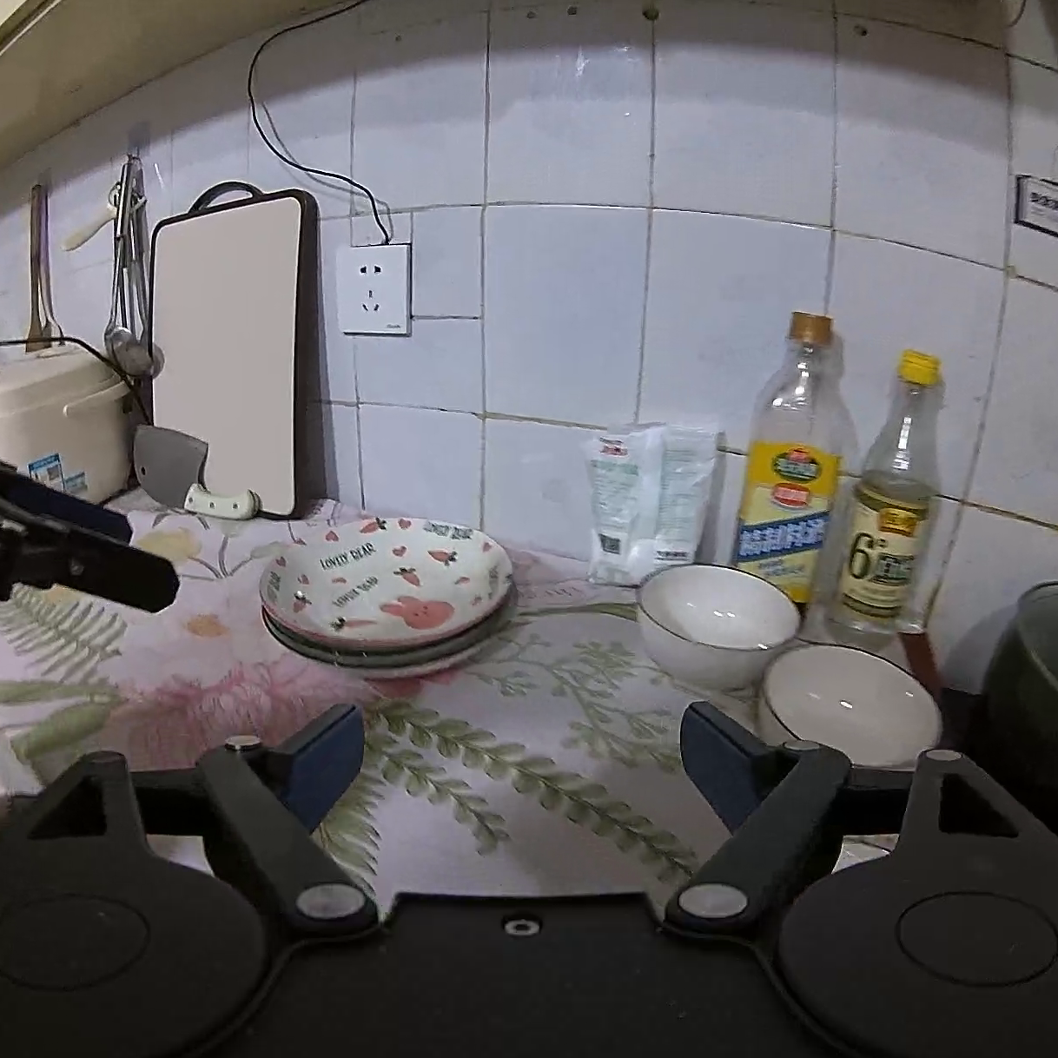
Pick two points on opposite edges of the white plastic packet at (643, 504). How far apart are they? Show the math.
Real size ≈ 9.9 cm
Edge pixels: (593, 506), (707, 502)
Apparent size = √((707 − 593)² + (506 − 502)²) = 114 px
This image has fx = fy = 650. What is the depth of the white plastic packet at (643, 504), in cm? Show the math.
Distance = focal length × real size ÷ apparent size = 650 × 9.9 ÷ 114 = 56.4 cm
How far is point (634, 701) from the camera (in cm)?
44.3
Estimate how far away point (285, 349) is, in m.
0.63
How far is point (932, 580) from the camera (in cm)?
50.0
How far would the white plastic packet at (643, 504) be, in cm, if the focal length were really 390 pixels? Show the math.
Distance = focal length × real size ÷ apparent size = 390 × 9.9 ÷ 114 = 33.9 cm
